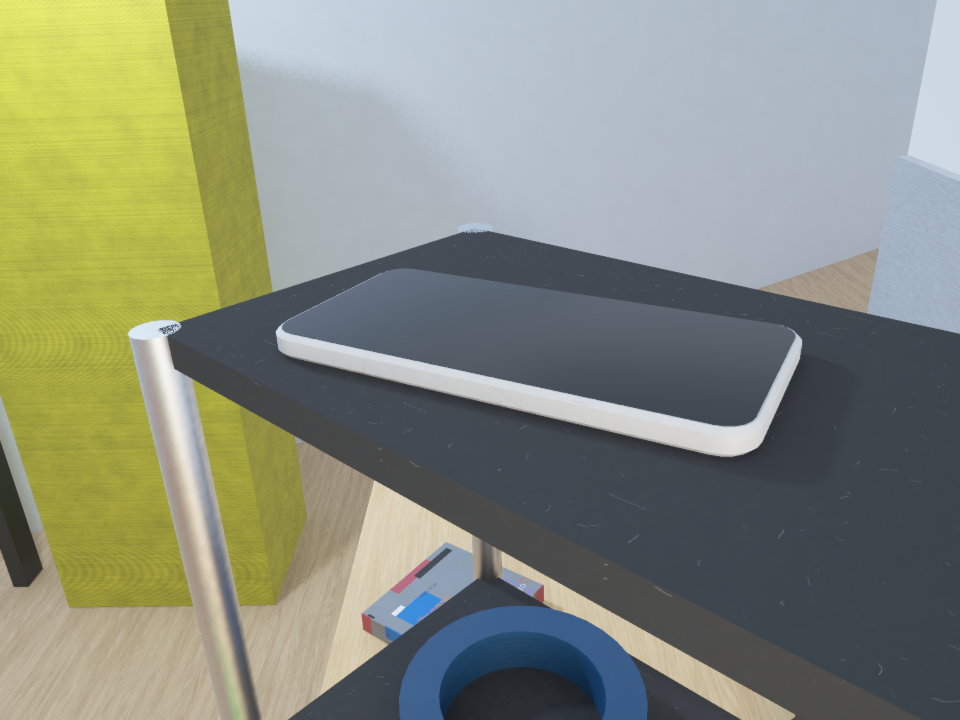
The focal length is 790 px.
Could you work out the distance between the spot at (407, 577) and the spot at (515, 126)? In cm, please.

245.6 centimetres

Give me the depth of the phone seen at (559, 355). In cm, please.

22.7 centimetres

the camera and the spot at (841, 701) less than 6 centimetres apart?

no

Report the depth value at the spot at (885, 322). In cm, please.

26.2 centimetres

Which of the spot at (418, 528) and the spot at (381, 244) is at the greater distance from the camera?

the spot at (381, 244)

